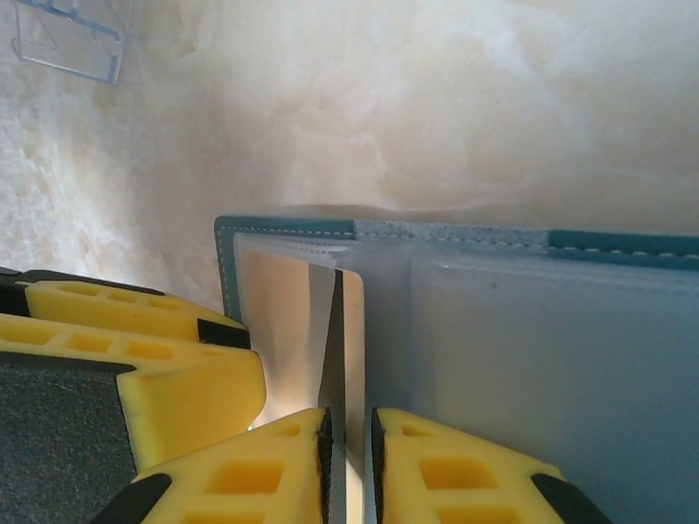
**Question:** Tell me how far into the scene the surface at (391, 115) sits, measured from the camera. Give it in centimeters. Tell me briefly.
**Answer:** In this image, the depth of the surface at (391, 115) is roughly 8.8 cm.

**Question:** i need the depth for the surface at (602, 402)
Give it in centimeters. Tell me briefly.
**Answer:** In this image, the depth of the surface at (602, 402) is roughly 6.5 cm.

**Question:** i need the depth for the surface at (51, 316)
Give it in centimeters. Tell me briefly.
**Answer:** Seen from the camera, the surface at (51, 316) lies at a depth of 11.6 cm.

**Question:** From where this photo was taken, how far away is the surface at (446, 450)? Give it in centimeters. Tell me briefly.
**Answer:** Looking through the camera, the surface at (446, 450) is about 7.0 cm away.

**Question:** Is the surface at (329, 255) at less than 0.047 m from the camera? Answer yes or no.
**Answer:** No.

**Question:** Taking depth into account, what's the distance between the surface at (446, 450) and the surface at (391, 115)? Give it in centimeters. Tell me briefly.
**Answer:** distance from the surface at (446, 450) to the surface at (391, 115) is roughly 6.4 cm

